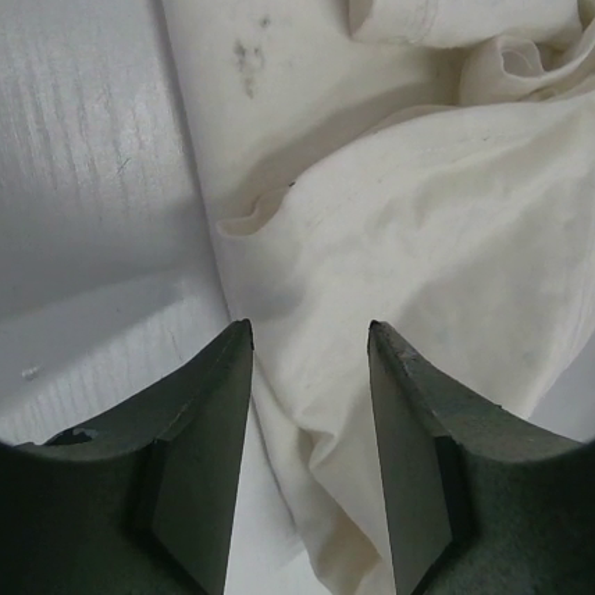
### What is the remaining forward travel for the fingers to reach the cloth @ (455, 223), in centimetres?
~6 cm.

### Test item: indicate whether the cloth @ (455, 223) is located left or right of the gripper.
Right.

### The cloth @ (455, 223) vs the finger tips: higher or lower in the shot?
Higher.

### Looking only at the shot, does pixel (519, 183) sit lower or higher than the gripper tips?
Higher.

